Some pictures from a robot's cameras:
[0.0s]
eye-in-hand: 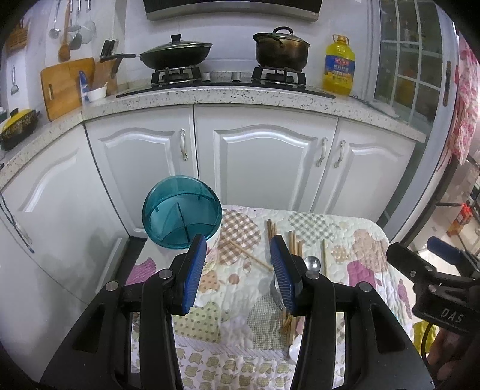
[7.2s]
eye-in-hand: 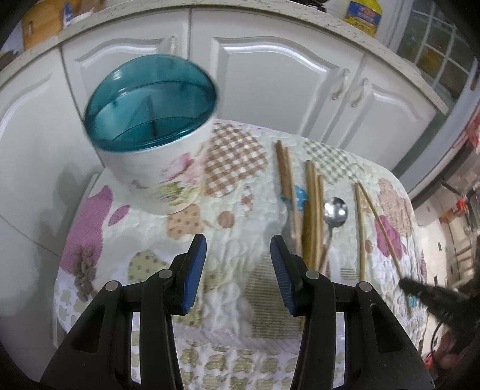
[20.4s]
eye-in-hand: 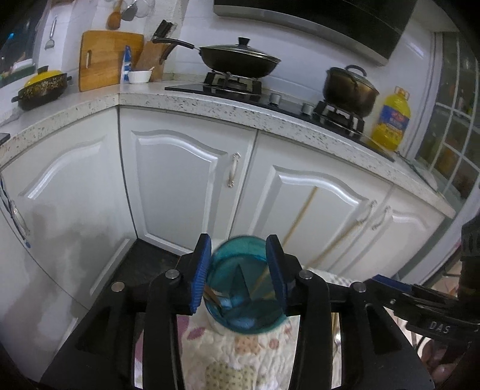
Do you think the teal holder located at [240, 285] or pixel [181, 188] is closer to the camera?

The teal holder located at [240, 285].

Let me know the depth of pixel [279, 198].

~52.8 centimeters.

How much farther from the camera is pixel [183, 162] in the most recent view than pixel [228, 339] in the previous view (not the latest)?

38.9 centimeters.

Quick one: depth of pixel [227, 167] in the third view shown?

~50.2 centimeters.

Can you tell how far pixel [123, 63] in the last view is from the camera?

~54.1 centimeters.

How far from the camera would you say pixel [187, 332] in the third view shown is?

~22.8 centimeters.

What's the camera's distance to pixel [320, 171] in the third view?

~45.2 centimeters.

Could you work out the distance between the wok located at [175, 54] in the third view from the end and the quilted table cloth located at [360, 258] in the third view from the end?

~86.5 centimeters.

